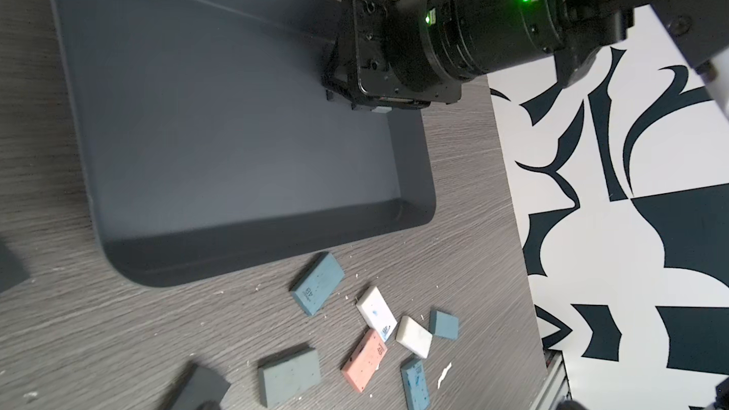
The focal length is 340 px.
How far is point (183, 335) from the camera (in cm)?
21.0
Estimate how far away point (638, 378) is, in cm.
60.0
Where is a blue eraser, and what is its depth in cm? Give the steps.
Location: (310, 290)
Edges: (299, 305), (338, 263)
Size in pixels = sqrt((338 - 299)^2 + (305 - 263)^2) = 57 px
True size ≈ 4.6 cm
Depth = focal length * true size / size in pixels = 340 * 4.6 / 57 = 27.4 cm
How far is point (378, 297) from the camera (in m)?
0.325
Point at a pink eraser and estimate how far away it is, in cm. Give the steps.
Location: (365, 359)
Edges: (350, 383), (379, 337)
Size in pixels = sqrt((379 - 350)^2 + (383 - 337)^2) = 54 px
True size ≈ 4.6 cm
Depth = focal length * true size / size in pixels = 340 * 4.6 / 54 = 29.0 cm
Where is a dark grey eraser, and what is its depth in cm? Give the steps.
Location: (287, 376)
Edges: (260, 389), (319, 366)
Size in pixels = sqrt((319 - 260)^2 + (389 - 366)^2) = 63 px
True size ≈ 4.6 cm
Depth = focal length * true size / size in pixels = 340 * 4.6 / 63 = 24.8 cm
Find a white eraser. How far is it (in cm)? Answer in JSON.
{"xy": [372, 306], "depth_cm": 31.6}
